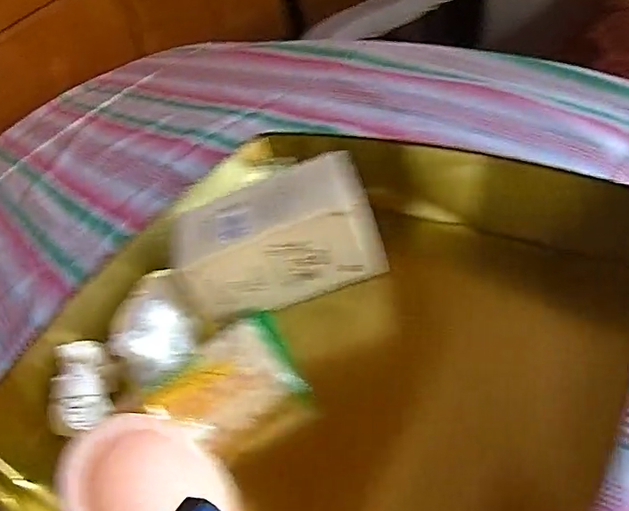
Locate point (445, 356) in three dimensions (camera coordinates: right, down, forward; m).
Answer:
(0.062, 0.047, 0.249)

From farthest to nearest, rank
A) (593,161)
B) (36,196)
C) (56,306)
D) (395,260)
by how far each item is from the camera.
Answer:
(36,196) > (56,306) > (593,161) > (395,260)

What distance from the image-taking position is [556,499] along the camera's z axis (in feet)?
0.590

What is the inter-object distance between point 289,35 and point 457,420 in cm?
123.2

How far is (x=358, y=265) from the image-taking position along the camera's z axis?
28.6 centimetres

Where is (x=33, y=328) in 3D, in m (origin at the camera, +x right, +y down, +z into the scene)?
(-0.212, 0.044, 0.368)

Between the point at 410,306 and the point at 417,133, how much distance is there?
0.609 feet

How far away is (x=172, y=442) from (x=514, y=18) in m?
0.977

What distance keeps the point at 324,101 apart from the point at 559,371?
360 millimetres

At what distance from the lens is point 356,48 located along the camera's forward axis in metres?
0.585

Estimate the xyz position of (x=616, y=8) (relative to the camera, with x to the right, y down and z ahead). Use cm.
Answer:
(44.9, -42.0, 71.7)

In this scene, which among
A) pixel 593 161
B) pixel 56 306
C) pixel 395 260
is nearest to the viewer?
pixel 395 260

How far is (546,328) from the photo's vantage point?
0.803 feet

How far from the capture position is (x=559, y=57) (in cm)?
76.5

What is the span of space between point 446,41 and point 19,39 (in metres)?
0.834

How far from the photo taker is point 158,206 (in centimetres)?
44.4

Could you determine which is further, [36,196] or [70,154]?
[70,154]

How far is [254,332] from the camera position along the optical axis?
0.265 m

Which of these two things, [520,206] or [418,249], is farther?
[418,249]

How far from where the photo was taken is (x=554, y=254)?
0.278 metres

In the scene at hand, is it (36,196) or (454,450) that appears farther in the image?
(36,196)

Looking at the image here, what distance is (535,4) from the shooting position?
34.33 inches

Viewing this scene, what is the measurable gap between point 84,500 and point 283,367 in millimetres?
108
